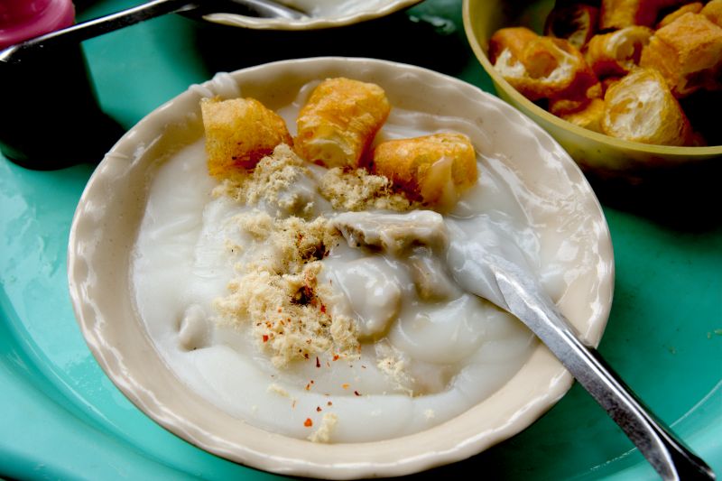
The width of the golden fried dough @ (429, 166) is 0.021 meters.
Measured along its longest side, the golden fried dough @ (429, 166) is about 0.032 meters.
Of the spoon handle @ (603, 384) and the golden fried dough @ (429, 166), the camera is closer to the spoon handle.
